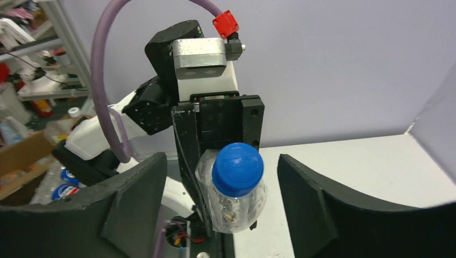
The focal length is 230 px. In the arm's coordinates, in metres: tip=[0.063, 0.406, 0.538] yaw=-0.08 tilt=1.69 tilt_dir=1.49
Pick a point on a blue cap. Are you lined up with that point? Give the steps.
Blue cap: at (238, 167)
Where the gripper would land, going straight down: (221, 157)
Offset right in the image ~ 0.010 m
Offset up in the image ~ -0.014 m
Image right, in the arm's axes = (cos(yaw), sin(yaw)) = (cos(-0.08), sin(-0.08)) = (0.997, -0.080)
Image up, in the arm's axes = (-sin(yaw), cos(yaw)) = (0.080, 0.997)
Move = offset right * image right + offset up * image up = 0.010 * (0.997, -0.080) + (-0.014) * (0.080, 0.997) = (0.009, -0.015) m
Goal = tip + move = (0.063, 0.406) + (0.009, -0.015) = (0.072, 0.391) m
Distance to move = sqrt(0.009**2 + (-0.015)**2) = 0.017 m
Lined up (within 0.02 m)? 0.017 < 0.02, so yes
